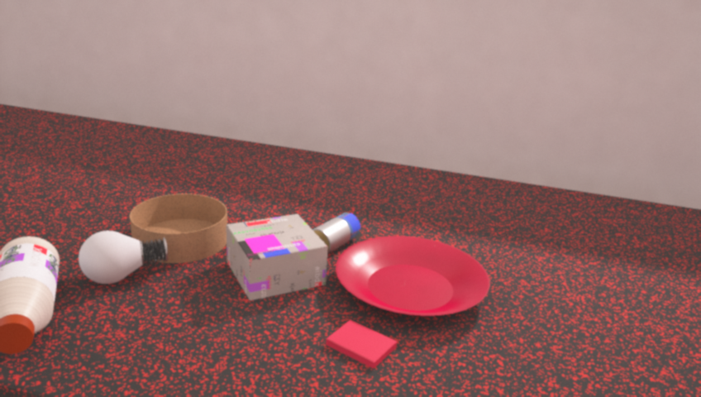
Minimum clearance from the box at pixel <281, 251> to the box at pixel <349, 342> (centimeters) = 7.5
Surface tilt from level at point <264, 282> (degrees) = 90
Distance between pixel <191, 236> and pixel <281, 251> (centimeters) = 11.7
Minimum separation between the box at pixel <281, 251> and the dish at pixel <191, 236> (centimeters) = 2.4
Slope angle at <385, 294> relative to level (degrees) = 0
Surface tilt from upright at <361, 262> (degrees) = 59
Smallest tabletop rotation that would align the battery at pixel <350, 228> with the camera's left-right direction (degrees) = 55
